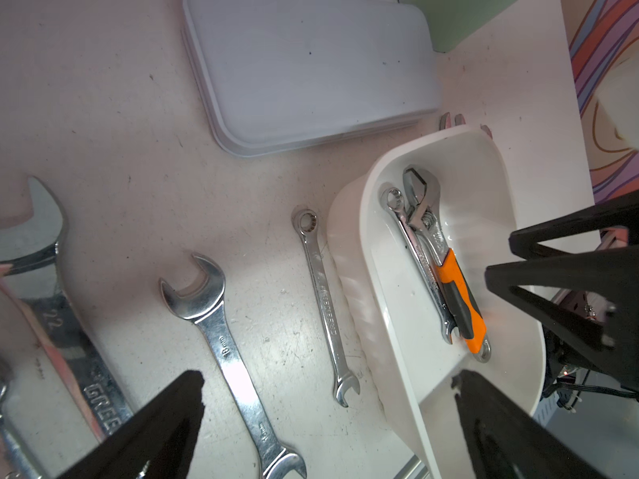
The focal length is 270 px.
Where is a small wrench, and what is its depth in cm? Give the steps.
Location: (345, 378)
Opposite edges: (303, 209), (347, 390)
Size in the image = √((347 - 303)² + (390 - 209)²) = 186 px
True size ≈ 13.9 cm
Depth = focal length × true size / size in the image = 270 × 13.9 / 186 = 20.2 cm
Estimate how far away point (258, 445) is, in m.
0.178
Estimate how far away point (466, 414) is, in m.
0.089
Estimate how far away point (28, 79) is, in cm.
13.3
